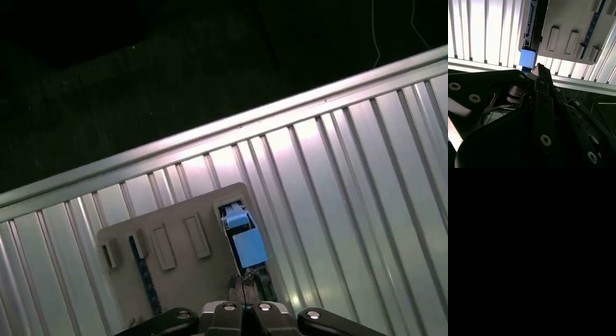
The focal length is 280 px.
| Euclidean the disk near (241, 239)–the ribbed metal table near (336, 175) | 22 cm |
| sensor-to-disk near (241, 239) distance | 21 cm |
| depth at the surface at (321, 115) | 37 cm |
